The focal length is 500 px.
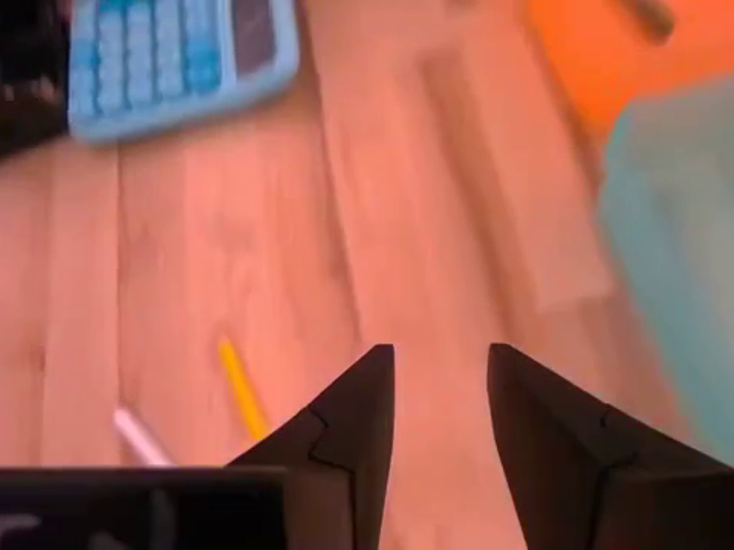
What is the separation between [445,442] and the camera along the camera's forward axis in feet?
0.799

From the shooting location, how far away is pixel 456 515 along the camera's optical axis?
23.2 centimetres

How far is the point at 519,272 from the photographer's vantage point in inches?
10.40

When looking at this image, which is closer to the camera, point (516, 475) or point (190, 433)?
point (516, 475)

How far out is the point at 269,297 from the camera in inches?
11.33

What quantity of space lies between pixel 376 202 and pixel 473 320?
0.090m

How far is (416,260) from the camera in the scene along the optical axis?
27.8 centimetres

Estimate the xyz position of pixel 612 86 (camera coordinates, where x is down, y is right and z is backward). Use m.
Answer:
(-0.115, 0.149, -0.289)

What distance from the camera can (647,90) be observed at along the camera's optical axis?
0.930ft

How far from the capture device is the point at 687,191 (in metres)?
0.260

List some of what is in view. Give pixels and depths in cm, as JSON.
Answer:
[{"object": "yellow pencil", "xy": [242, 388], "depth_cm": 27.1}]

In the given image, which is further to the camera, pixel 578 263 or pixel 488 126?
pixel 488 126

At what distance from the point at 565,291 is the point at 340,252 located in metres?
0.126

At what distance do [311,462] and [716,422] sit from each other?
24.3cm

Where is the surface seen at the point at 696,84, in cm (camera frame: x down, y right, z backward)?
(-11.3, 19.5, -27.8)

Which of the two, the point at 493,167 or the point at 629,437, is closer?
the point at 629,437

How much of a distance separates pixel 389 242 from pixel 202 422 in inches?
5.53

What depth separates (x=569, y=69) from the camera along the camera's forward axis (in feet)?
0.980
